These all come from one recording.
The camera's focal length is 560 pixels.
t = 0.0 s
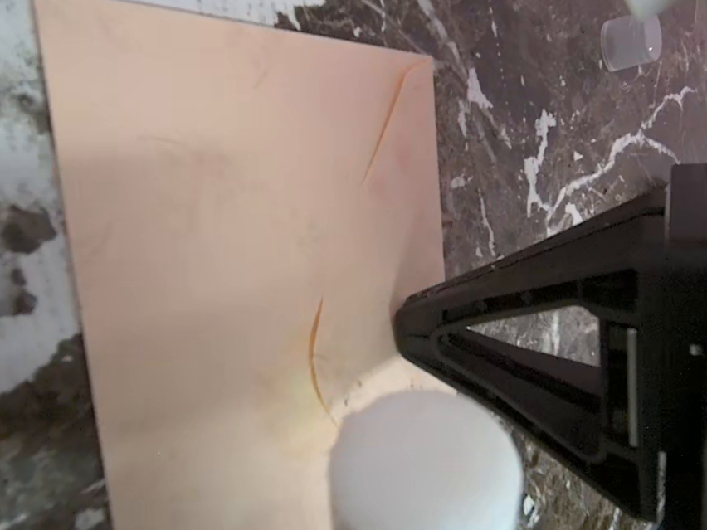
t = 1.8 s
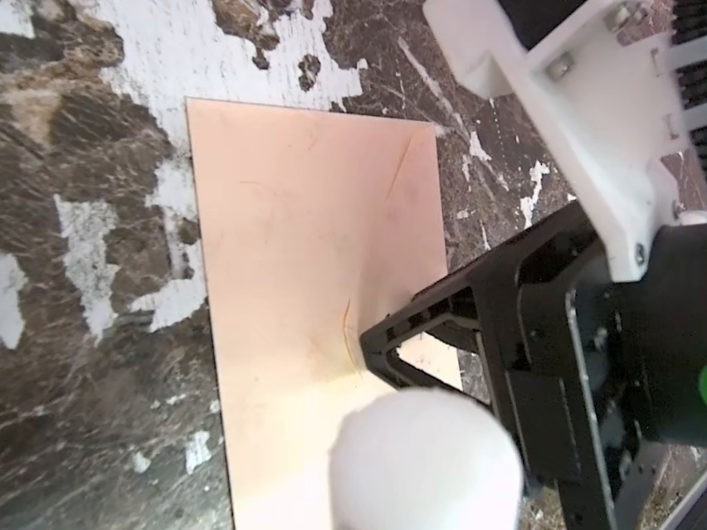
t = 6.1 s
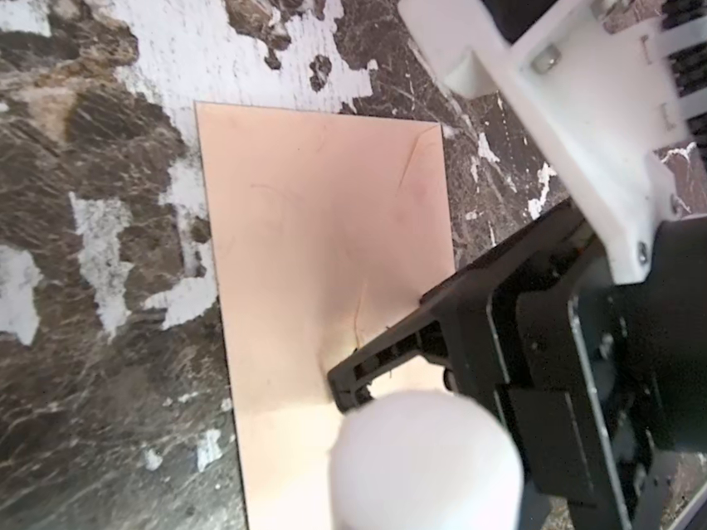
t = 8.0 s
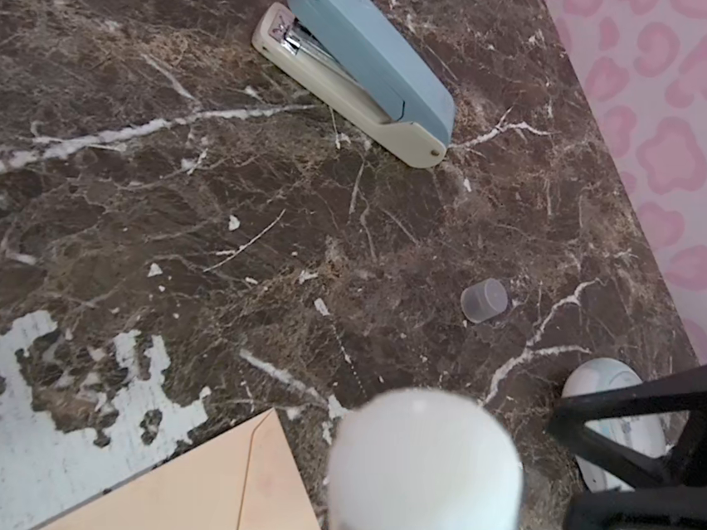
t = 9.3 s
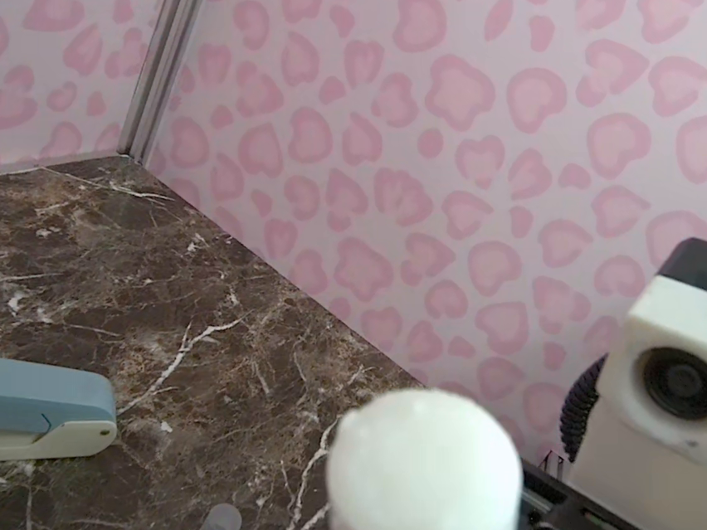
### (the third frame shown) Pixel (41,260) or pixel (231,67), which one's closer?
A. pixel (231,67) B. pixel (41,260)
B

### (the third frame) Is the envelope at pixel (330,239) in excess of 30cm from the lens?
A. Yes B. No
B

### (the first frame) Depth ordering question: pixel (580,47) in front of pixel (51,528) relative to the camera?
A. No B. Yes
A

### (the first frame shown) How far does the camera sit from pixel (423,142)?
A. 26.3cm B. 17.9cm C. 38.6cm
B

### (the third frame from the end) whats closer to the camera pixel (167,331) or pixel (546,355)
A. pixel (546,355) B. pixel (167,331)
A

